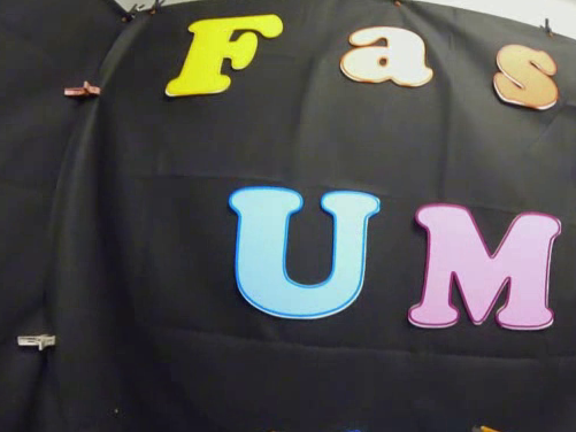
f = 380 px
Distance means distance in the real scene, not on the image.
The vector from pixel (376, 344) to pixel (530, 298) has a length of 15 in.
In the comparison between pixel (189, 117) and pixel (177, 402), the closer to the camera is pixel (177, 402).
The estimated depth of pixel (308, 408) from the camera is 29 in.
